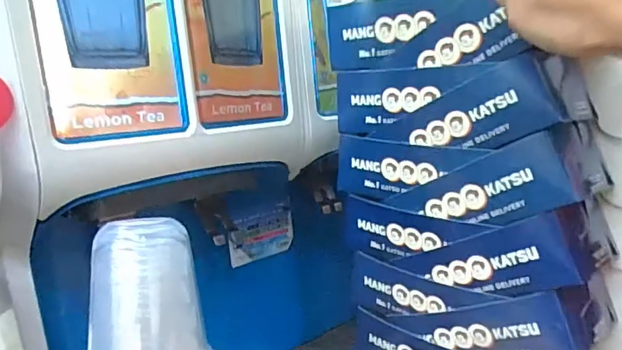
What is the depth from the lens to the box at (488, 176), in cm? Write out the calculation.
Edges: (338, 186), (603, 169)
Real size parallel to the image plane: about 25.0 cm
Size in pixels = sqrt((603 - 338)^2 + (186 - 169)^2) = 266 px
Focal length: about 510 px
Distance = focal length * real size / size in pixels = 510 * 25.0 / 266 = 47.9 cm
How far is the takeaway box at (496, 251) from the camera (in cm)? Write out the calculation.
Edges: (347, 239), (611, 249)
Real size parallel to the image plane: about 25.3 cm
Size in pixels = sqrt((611 - 347)^2 + (249 - 239)^2) = 264 px
Distance = focal length * real size / size in pixels = 510 * 25.3 / 264 = 48.9 cm
